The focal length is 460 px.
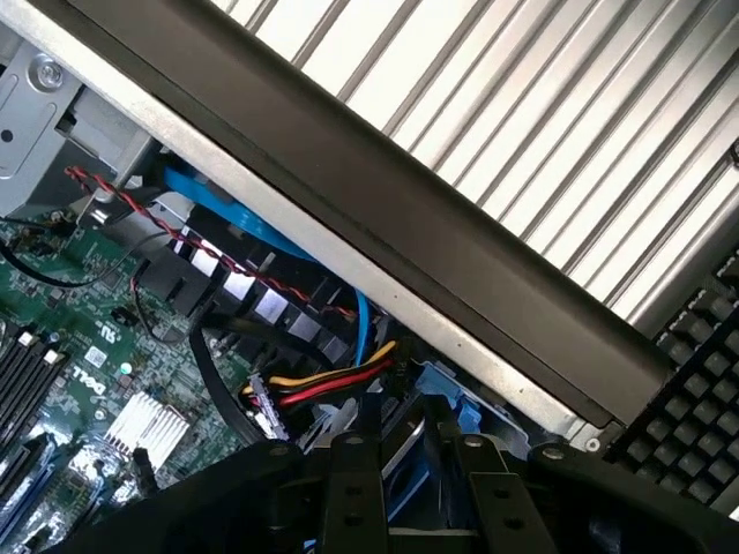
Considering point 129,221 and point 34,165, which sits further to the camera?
point 129,221

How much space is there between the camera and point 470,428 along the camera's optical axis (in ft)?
0.63

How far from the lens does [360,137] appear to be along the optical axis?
0.506 ft

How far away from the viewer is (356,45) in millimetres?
317

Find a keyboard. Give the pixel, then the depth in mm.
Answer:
(693, 382), 300 mm

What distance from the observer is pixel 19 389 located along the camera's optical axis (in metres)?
0.32

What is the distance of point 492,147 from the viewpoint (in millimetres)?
325

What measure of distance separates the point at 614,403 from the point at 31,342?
34.8 cm

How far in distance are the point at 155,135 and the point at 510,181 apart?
247mm

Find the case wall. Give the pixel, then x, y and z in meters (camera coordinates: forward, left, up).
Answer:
[403,218], at (0.154, -0.012, 0.021)

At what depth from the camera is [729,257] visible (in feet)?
1.00

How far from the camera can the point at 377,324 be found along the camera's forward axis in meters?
0.23

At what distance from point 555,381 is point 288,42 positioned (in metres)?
0.28

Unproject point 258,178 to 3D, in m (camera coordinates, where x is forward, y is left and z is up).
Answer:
(0.155, 0.038, 0.036)

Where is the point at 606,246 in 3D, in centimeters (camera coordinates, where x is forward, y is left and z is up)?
(33.2, -17.4, 2.6)

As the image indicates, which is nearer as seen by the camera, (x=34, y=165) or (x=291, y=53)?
(x=34, y=165)

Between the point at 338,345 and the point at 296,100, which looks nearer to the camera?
the point at 296,100

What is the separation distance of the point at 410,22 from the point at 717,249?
0.27 meters

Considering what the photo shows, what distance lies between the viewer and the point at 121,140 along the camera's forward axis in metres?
0.22
